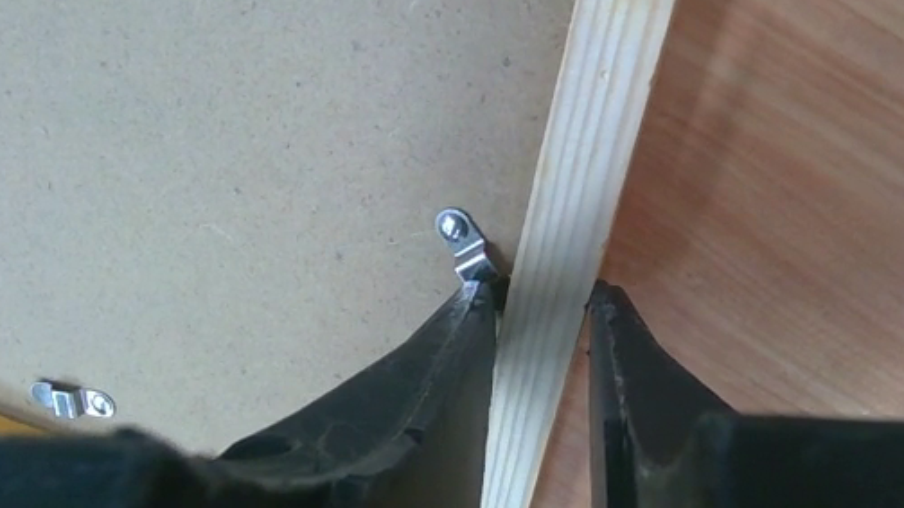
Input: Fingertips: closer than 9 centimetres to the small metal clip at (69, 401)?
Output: no
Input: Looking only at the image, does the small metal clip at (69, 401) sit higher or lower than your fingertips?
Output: lower
